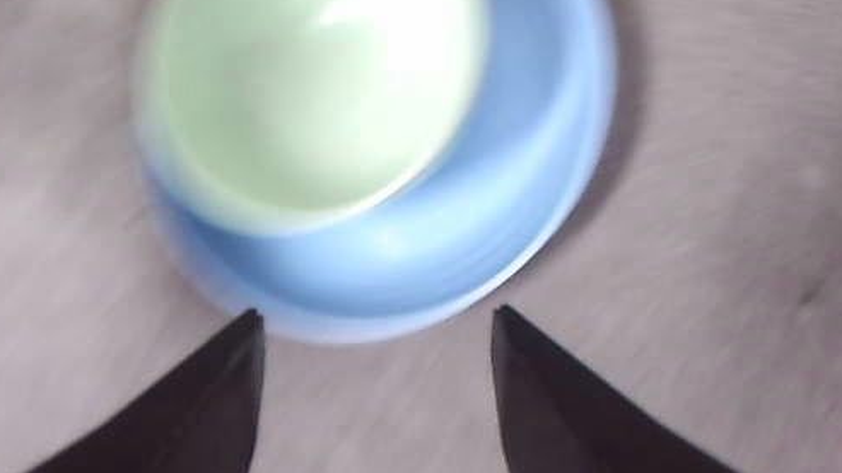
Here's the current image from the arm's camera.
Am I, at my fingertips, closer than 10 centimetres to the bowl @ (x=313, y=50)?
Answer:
No
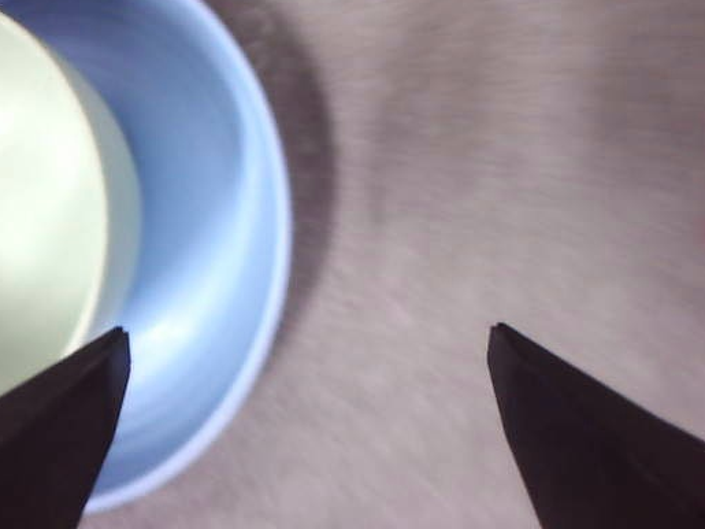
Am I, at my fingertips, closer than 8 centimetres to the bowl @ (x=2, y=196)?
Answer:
No
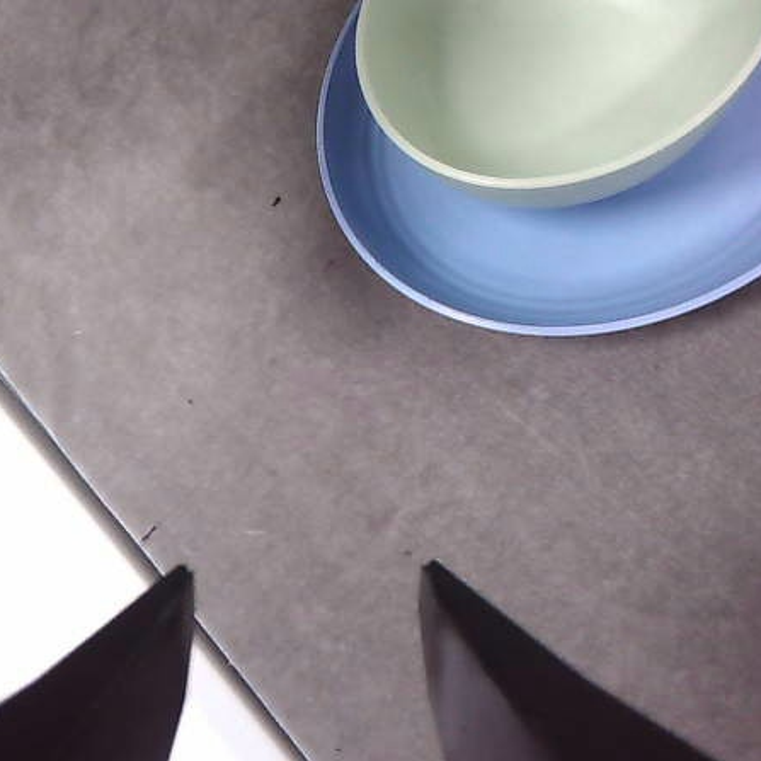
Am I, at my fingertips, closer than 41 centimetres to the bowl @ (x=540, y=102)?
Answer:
Yes
